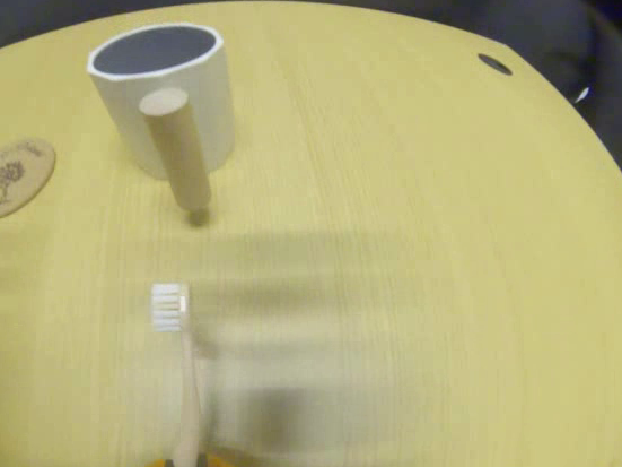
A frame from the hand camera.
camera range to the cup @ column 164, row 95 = 13.9 cm.
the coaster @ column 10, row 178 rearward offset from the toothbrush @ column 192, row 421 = 7.9 cm.
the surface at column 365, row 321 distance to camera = 19.6 cm.
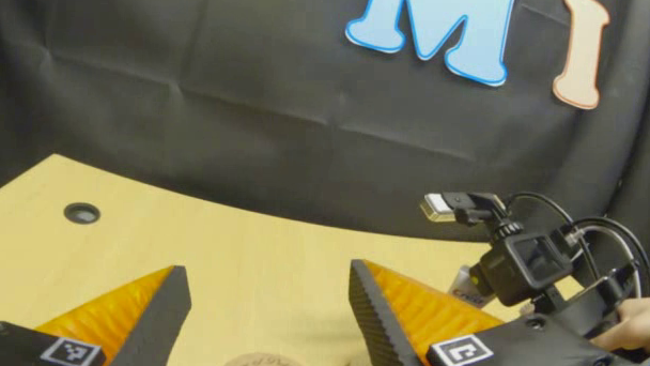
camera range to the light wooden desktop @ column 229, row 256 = 51.9 cm.
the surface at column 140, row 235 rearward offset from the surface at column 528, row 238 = 18.4 cm.
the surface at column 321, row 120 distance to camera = 72.0 cm.
